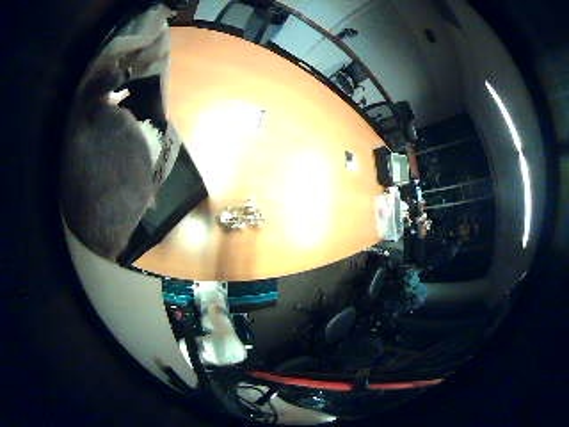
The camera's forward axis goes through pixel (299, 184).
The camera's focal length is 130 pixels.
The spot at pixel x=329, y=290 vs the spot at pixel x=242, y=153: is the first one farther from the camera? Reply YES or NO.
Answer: YES
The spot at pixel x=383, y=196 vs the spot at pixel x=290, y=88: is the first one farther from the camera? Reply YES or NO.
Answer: YES
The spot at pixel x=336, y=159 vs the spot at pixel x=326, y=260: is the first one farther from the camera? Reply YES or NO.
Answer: YES
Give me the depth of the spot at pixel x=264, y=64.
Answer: 654 millimeters
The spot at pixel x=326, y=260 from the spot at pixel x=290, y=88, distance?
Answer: 1081 millimeters
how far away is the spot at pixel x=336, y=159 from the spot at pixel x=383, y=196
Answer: 597 millimeters
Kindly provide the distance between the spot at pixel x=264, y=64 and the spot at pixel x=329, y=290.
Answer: 2599 millimeters
